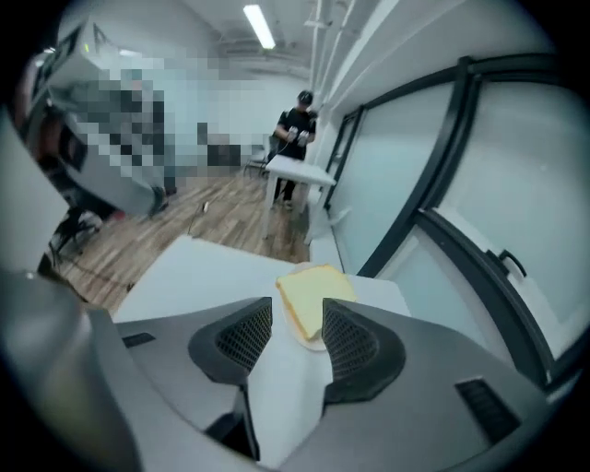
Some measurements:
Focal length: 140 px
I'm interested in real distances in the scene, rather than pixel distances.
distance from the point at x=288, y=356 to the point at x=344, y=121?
3.20 metres
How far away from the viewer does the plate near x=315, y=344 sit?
0.19 metres
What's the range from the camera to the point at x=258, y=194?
2.42 metres
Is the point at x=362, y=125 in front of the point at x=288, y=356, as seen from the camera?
no
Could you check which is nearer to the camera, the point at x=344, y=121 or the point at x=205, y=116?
the point at x=344, y=121
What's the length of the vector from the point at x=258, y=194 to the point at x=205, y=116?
3.07 metres
